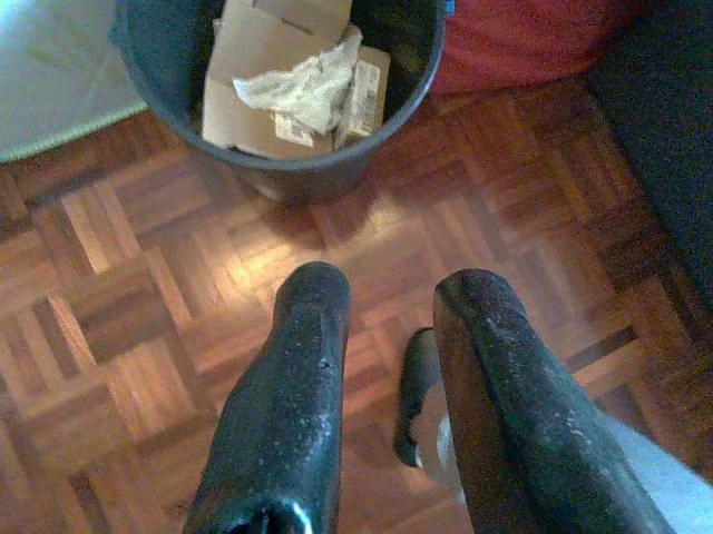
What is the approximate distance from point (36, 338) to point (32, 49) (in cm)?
37.6

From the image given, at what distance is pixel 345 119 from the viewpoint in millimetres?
499

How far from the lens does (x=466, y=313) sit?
0.081 meters

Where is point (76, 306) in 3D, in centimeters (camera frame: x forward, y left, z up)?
(63.0, 39.0, -4.9)

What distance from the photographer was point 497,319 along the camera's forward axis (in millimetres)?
75

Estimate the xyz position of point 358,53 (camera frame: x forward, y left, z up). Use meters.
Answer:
(0.507, -0.004, 0.247)

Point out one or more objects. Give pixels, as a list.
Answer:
- bin (293, 167)

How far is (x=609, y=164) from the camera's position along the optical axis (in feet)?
2.253

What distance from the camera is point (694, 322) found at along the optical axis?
2.197 ft

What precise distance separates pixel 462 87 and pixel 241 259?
0.415 m

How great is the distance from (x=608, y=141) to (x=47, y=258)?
84.9 cm

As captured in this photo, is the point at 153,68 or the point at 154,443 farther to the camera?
the point at 154,443

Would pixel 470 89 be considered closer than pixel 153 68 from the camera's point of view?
No

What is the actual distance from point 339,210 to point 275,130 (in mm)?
181

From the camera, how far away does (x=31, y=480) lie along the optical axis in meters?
0.606

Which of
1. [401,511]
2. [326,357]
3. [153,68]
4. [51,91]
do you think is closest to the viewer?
[326,357]

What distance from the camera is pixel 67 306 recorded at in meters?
0.630

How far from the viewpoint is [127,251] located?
0.638 m
